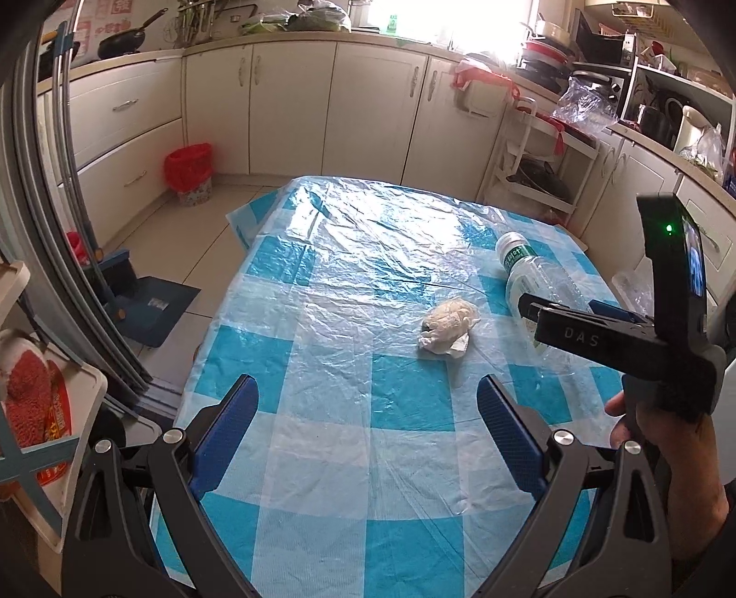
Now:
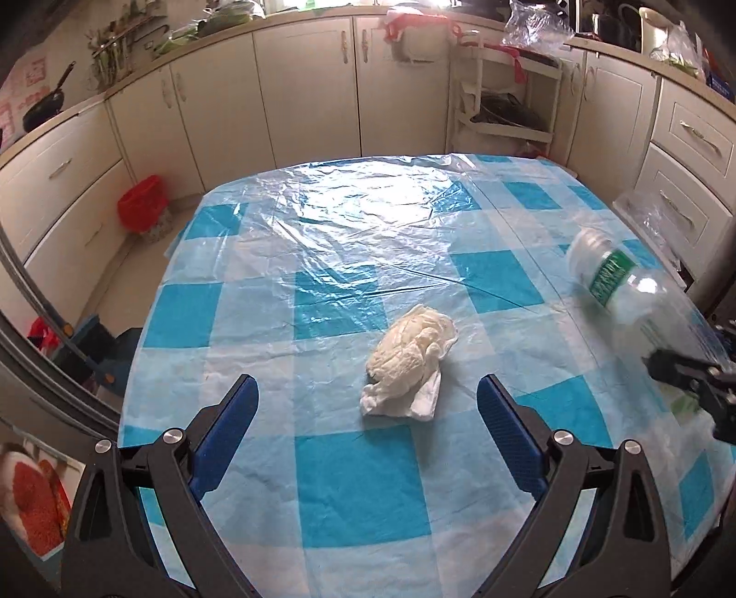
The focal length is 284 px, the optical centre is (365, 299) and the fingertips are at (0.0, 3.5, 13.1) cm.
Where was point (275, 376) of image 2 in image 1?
[361, 315]
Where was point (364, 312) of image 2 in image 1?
[421, 293]
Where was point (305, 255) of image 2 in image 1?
[382, 248]
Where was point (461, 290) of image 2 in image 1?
[483, 297]
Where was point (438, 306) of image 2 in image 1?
[467, 302]
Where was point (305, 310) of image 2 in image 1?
[382, 281]
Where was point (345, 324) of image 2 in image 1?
[409, 296]
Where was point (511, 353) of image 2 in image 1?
[507, 341]
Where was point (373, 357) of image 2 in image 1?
[429, 317]
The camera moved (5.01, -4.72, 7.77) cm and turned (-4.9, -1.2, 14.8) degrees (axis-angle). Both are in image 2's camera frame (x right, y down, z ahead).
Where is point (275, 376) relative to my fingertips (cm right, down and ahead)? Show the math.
In image 1: (361, 315)
Lens distortion: small
Without the rotation = (361, 315) rotated by (4.9, 1.2, -14.8) degrees = (368, 291)
Disparity in x = 368 - 275 = 93 px
Pixels from centre = 368 - 365 = 3 px
Depth = (focal length * move right - pixels from centre * move ahead) / disparity = (284 * 5.01 - 3 * 7.77) / 93 = (1422.84 - 23.31) / 93 = 1399.53 / 93 = 15.0 cm
Right of the camera ≈ -5.1 cm
Down from the camera ≈ 4.4 cm
Offset = (right, down, depth) - fingertips = (-5.1, 4.4, 15.0) - (0.0, 3.5, 13.1) = (-5.1, 0.9, 1.9) cm
Between the fingers? no
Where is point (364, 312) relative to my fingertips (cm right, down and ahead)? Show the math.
In image 1: (421, 293)
Lens distortion: small
Without the rotation = (421, 293) rotated by (4.9, 1.2, -14.8) degrees = (421, 254)
Disparity in y = 254 - 312 = -58 px
Pixels from centre = 254 - 299 = -45 px
Depth = (focal length * move down - pixels from centre * move ahead) / disparity = (284 * (-4.72) - (-45) * 7.77) / (-58) = (-1340.48 - (-349.65)) / (-58) = -990.83 / (-58) = 17.1 cm
Right of the camera = (x - centre x) * depth / focal length = (364 - 365) * 17.1 / 284 = -0.1 cm
Down from the camera = (y - centre y) * depth / focal length = (312 - 299) * 17.1 / 284 = 0.8 cm
Offset = (right, down, depth) - fingertips = (-0.1, 0.8, 17.1) - (0.0, 3.5, 13.1) = (-0.1, -2.7, 4.0) cm
Between the fingers? no
